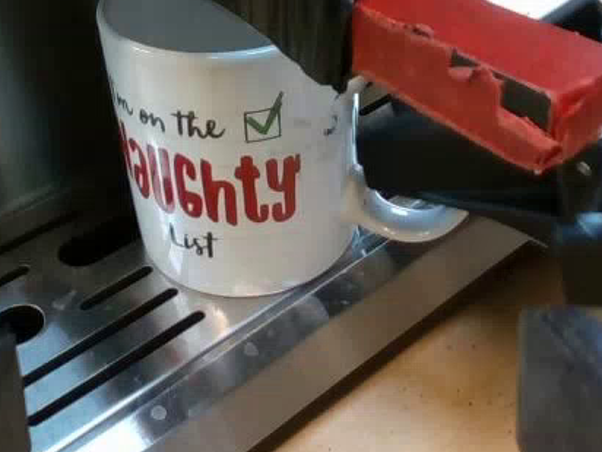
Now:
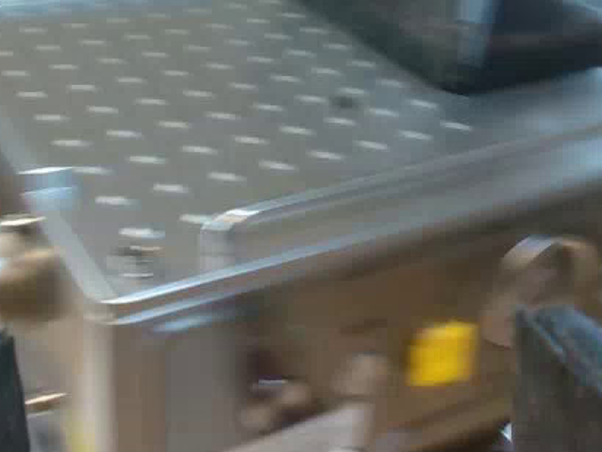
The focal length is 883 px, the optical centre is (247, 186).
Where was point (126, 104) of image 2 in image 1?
out of view
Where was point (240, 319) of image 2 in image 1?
out of view
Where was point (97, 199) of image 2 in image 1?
out of view
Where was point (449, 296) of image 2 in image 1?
out of view
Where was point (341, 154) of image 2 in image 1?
out of view
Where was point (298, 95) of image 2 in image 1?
out of view
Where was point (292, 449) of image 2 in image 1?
out of view
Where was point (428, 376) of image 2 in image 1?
out of view
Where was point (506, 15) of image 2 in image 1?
out of view
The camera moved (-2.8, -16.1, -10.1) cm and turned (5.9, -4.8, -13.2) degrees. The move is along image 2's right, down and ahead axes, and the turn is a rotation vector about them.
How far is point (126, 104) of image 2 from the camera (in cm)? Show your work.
Same point in image 1: out of view, so can't triangulate
Depth ~ 30.1 cm
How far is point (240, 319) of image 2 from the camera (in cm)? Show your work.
Same point in image 1: out of view, so can't triangulate
Depth ~ 22.8 cm
